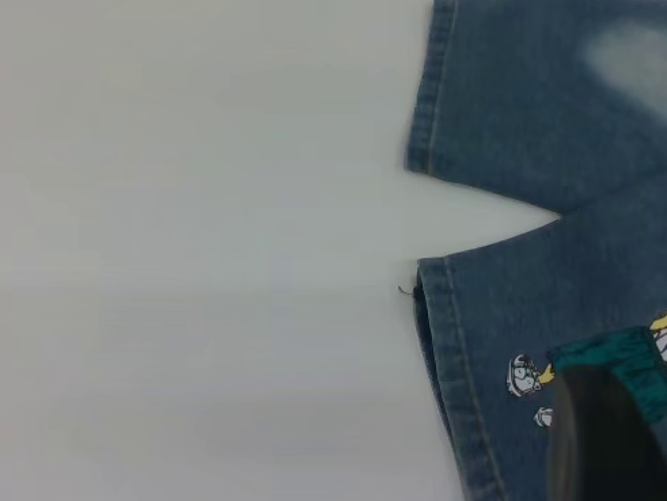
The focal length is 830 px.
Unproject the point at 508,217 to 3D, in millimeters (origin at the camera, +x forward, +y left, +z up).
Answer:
(541, -115, 21)

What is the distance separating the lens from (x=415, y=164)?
1.840 feet

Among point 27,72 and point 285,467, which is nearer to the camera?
point 285,467

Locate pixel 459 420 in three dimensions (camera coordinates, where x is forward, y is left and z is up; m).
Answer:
(0.451, -0.069, -0.092)

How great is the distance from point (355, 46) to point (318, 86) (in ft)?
0.17

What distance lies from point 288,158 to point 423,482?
23.9 centimetres

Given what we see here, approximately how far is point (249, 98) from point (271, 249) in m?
0.14

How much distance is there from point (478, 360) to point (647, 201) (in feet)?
0.52

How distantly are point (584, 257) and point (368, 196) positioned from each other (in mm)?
144

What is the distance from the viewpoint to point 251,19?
0.65m

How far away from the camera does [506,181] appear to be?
0.55 meters

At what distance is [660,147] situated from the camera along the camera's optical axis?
0.56 metres

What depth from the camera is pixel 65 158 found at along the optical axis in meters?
0.57

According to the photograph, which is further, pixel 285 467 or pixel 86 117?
pixel 86 117

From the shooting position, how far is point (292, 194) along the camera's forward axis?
21.65 inches

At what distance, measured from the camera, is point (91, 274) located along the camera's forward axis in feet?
1.68

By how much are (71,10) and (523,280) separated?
0.41 meters

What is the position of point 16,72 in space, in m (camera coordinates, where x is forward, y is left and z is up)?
(0.613, 0.227, 0.128)

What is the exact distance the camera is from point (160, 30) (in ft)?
2.10

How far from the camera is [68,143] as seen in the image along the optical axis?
1.883 ft
